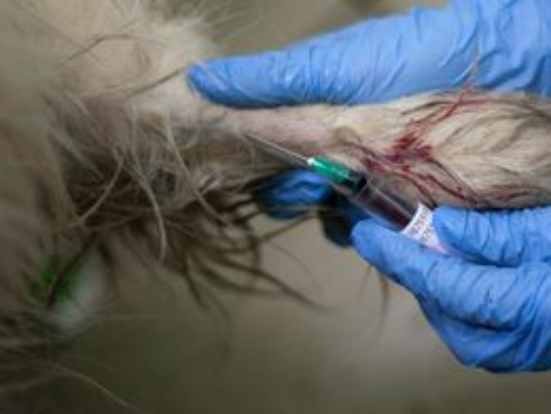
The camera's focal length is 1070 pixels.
- How much jaw opening does the syringe require? Round it. Write numbers in words.
- One centimetre
- To grasp the syringe barrel, what opening width is needed? Round it. Write numbers in words.
- One centimetre
- Quick one: depth of the syringe? Round it. Write numbers in words.
- Thirty-nine centimetres
- What's the camera's distance to the blue nitrile glove at (446, 49)? Round it. Write numbers in words.
- Forty-three centimetres
